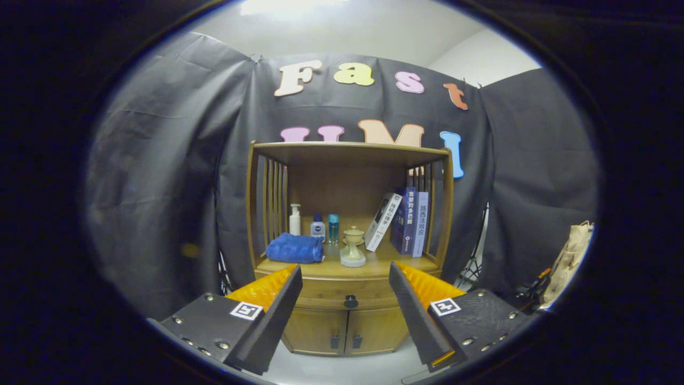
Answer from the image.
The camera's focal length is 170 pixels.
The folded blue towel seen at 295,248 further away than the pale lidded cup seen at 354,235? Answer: No.
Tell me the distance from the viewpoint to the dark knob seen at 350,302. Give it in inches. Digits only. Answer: 15.8
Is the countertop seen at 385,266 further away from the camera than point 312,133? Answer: No.
